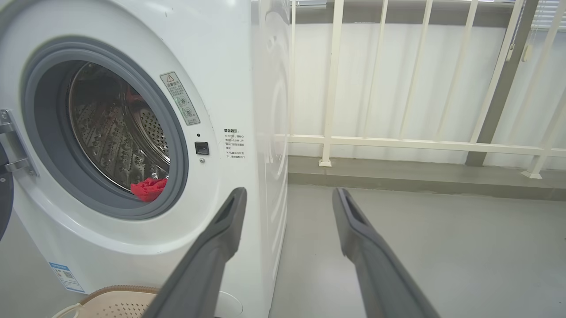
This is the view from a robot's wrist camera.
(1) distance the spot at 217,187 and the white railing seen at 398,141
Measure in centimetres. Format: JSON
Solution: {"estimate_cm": 118.2}
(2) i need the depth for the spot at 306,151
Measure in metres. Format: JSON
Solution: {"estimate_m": 1.413}
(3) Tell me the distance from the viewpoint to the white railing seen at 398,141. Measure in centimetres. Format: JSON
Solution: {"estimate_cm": 124.0}
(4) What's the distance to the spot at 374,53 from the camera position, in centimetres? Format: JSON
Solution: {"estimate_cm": 112.8}
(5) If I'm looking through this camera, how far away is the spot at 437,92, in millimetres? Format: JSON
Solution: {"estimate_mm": 1149}
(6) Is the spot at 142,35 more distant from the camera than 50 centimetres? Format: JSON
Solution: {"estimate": false}
